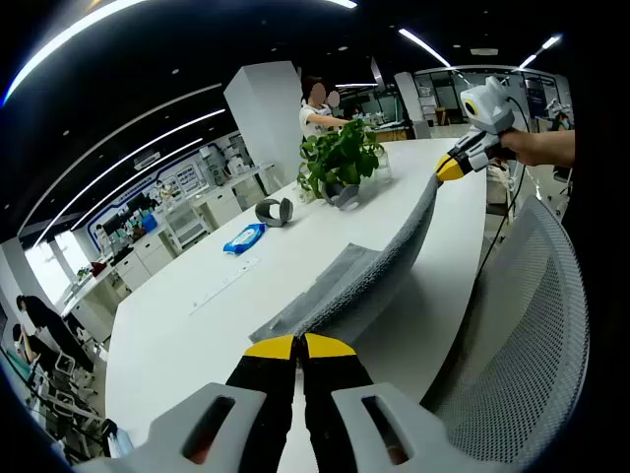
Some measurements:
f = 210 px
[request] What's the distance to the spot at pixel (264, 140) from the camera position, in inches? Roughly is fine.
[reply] 131 inches
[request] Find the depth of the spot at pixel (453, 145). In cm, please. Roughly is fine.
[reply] 106 centimetres
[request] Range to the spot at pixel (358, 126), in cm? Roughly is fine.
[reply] 73 centimetres
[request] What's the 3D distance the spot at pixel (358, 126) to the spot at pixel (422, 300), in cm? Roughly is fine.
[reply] 69 centimetres
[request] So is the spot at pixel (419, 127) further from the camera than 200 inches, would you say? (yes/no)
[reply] No
